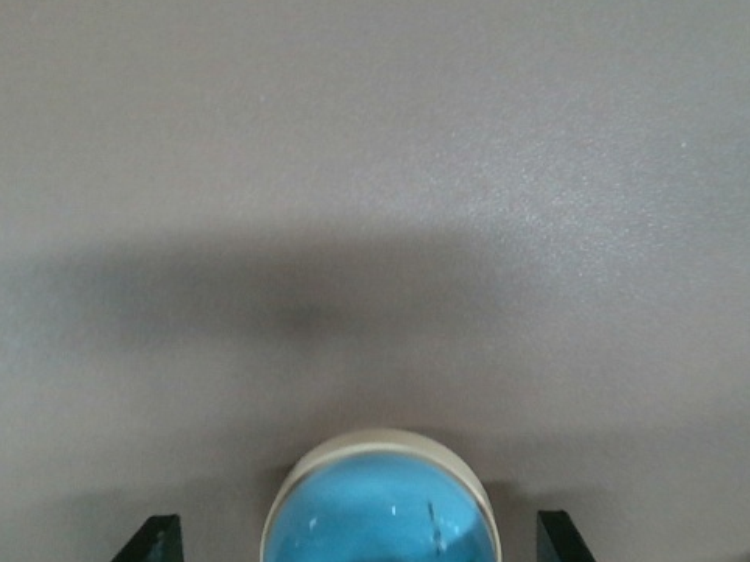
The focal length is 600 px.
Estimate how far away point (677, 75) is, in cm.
15.6
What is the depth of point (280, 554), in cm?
13.4
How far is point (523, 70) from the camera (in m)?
0.157
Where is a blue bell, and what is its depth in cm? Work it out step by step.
Location: (380, 559)
Endpoints: (260, 552), (500, 552)
Span in the image = 500 − 260 = 240 px
Real span ≈ 5.5 cm
Distance = focal length × real span ÷ span in the image = 600 × 5.5 ÷ 240 = 13.8 cm
